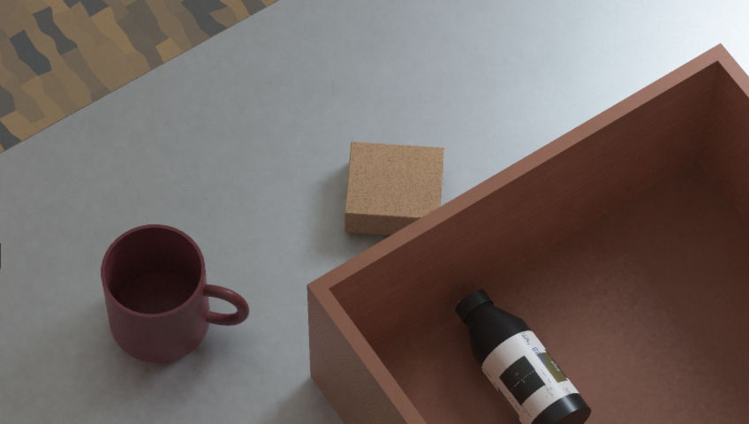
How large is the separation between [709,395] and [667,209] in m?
0.175

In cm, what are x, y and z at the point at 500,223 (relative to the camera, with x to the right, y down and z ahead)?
(10.2, 1.0, 230.9)

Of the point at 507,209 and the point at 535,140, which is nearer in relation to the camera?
the point at 507,209

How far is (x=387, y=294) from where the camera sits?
2.286 meters

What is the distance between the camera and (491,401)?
234.6 cm

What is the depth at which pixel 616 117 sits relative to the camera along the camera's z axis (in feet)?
7.483

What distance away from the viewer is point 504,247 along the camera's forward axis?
2354mm

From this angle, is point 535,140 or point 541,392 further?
point 535,140

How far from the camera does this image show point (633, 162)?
7.790 ft

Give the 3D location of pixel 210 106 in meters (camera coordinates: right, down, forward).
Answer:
(-0.143, -0.092, 2.481)

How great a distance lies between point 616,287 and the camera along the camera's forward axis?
2.396 m

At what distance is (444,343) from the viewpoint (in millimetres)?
2371

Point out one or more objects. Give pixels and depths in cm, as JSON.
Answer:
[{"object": "bottle", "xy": [519, 365], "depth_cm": 230.6}, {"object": "box", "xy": [391, 186], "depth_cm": 240.4}]

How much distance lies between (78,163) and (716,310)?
56.0 centimetres

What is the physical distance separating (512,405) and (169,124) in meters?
0.405

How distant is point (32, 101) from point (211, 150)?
1127mm

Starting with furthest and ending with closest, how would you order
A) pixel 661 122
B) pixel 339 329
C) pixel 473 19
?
pixel 473 19
pixel 661 122
pixel 339 329

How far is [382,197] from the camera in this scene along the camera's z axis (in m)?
2.399
